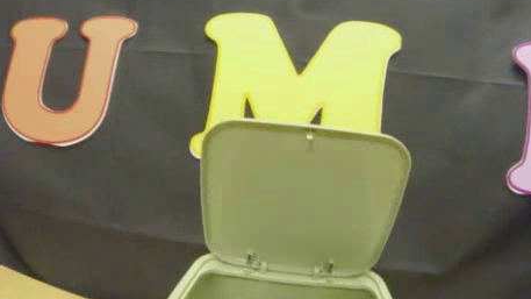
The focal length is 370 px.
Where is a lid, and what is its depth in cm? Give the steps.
Location: (301, 183)
Endpoints: (201, 184), (396, 211)
Apparent span = sqrt((396 - 201)**2 + (211 - 184)**2) = 197 px
Physical span ~ 20.4 cm
Depth = focal length * physical span / apparent span = 370 * 20.4 / 197 = 38.3 cm
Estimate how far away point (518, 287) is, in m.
0.552
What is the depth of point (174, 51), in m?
0.625
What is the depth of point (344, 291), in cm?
37.3
